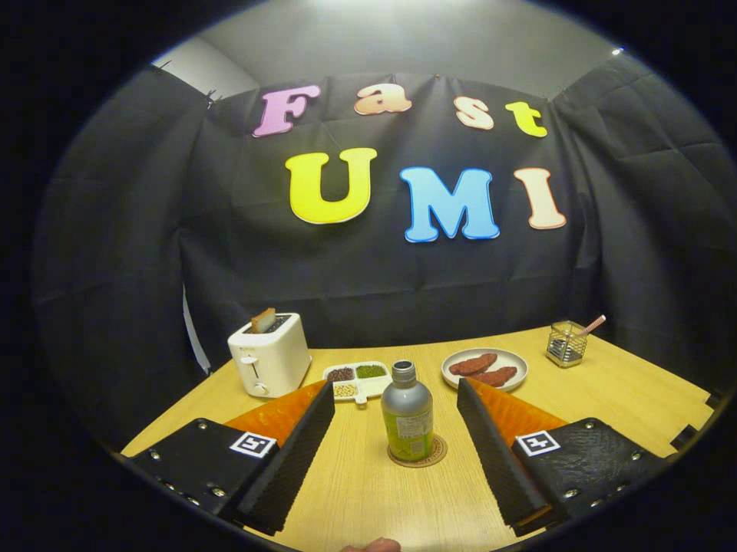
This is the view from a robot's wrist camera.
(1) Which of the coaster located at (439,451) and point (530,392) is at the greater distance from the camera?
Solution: Point (530,392)
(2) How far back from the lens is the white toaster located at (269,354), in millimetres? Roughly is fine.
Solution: About 436 mm
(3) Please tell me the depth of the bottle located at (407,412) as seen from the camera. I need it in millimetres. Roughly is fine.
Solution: About 216 mm
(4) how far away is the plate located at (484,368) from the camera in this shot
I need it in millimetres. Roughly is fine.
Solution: About 457 mm
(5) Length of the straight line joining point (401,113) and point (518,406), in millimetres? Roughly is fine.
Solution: About 998 mm
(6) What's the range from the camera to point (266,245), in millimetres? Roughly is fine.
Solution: About 779 mm
